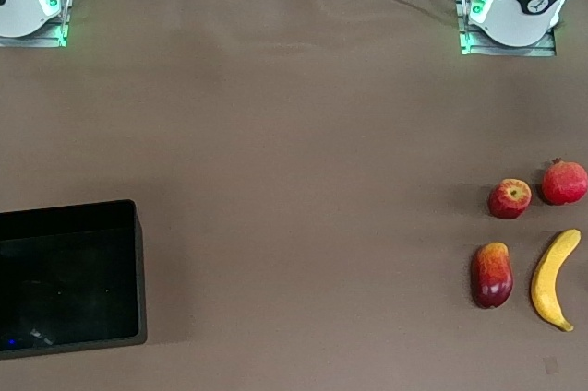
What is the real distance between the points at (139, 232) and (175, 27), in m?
0.463
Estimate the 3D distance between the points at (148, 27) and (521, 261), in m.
0.888
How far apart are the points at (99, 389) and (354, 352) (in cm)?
44.5
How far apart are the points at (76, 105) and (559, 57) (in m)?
0.997
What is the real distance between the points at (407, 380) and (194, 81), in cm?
71.7
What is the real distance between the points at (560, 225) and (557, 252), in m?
0.083
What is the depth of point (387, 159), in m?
1.172
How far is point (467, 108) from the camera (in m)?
1.205
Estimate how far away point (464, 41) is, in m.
1.254
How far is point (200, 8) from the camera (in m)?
1.273
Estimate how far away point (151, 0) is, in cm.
129.3
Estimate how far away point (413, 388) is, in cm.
103.2
